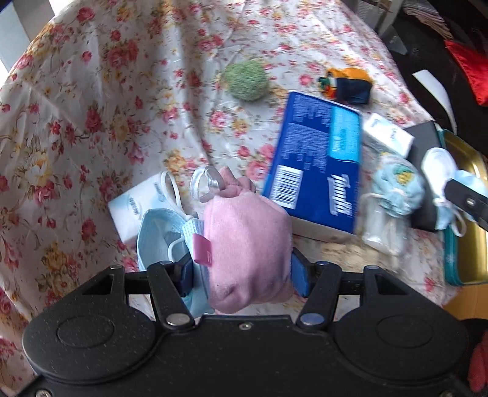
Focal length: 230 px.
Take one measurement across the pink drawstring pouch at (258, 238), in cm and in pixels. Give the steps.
Real span ≈ 4.6 cm
Edges: (209, 241), (291, 237)
Span in pixels = √((291 - 209)² + (241 - 237)²) = 82 px
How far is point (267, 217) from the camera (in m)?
0.12
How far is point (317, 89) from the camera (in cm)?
31.1
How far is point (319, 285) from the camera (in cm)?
7.9
